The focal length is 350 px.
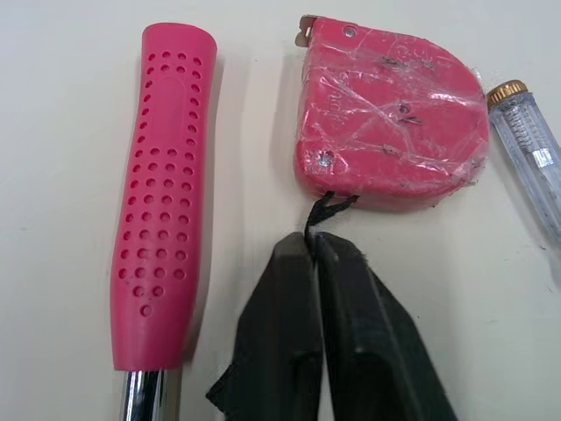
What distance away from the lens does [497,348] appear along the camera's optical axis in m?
0.10

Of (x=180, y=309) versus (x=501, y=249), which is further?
(x=501, y=249)

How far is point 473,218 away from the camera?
0.387 ft

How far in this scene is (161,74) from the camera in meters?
0.11

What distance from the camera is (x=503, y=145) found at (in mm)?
121

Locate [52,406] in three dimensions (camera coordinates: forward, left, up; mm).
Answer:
(90, 61, -52)

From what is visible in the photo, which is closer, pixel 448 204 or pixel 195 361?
pixel 195 361

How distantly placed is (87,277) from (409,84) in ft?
0.38

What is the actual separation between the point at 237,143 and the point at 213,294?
0.05m

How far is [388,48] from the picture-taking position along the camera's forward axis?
112mm

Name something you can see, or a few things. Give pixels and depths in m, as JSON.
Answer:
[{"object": "pink tape measure", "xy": [391, 122], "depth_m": 0.104}, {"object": "pink-handled hammer", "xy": [162, 202], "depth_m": 0.096}]

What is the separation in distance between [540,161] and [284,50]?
9.8 cm

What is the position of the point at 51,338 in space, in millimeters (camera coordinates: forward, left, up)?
(95, 64, -36)

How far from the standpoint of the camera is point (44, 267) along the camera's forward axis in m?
0.10

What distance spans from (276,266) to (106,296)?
5.4 centimetres

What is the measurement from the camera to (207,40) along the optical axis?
0.12 metres

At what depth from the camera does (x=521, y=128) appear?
117mm

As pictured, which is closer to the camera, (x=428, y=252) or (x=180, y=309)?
(x=180, y=309)
